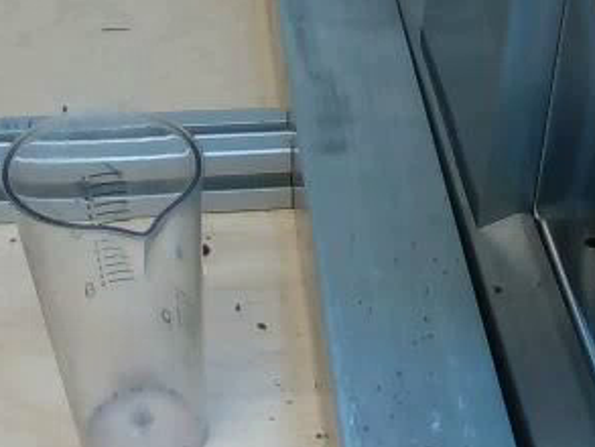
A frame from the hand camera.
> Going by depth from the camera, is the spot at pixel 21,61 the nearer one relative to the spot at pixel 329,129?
no
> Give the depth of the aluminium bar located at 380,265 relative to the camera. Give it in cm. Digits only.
39.7
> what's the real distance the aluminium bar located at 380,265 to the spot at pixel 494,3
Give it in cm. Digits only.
9.0
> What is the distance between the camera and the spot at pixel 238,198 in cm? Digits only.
49.6
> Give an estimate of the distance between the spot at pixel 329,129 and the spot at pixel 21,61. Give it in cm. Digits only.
17.7
